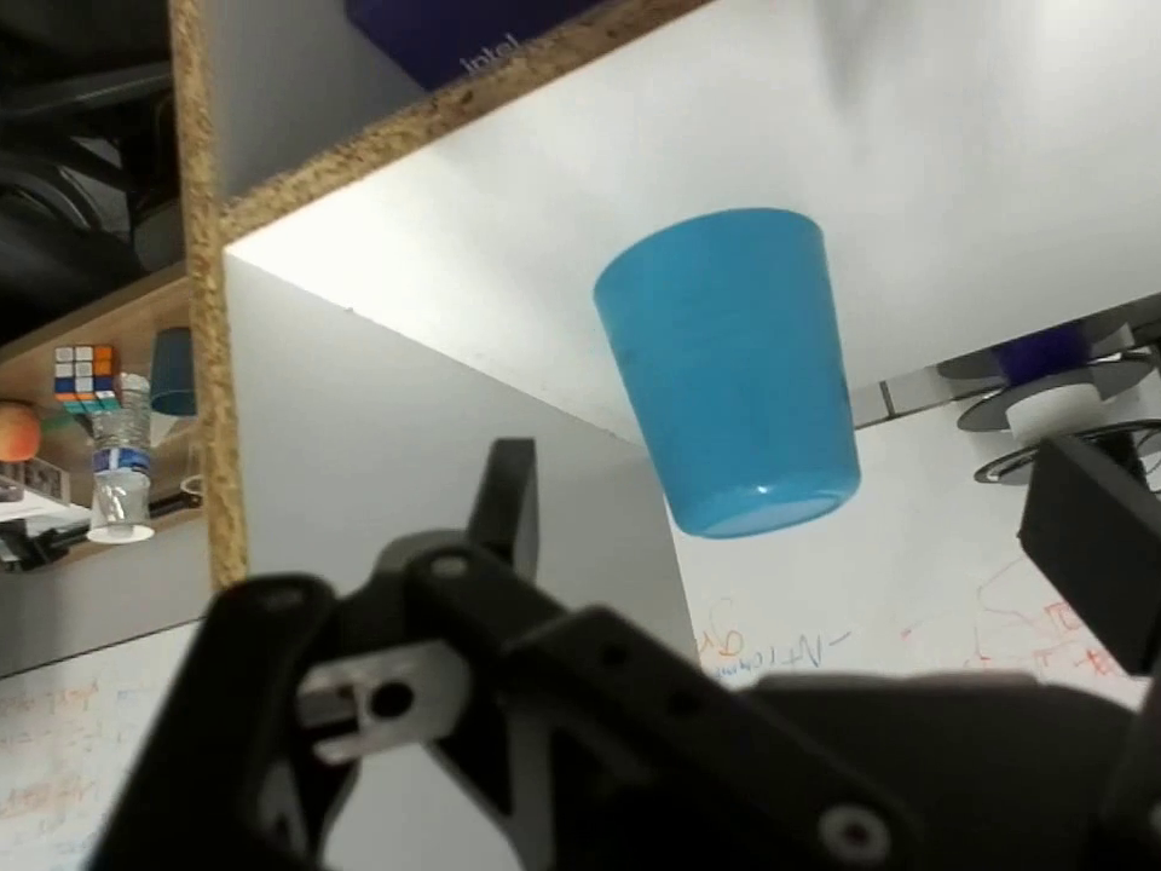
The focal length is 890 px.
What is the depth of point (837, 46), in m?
0.211
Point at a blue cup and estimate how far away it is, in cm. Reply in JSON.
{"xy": [737, 375], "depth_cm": 27.5}
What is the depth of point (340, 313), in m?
0.285
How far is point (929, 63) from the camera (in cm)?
22.5
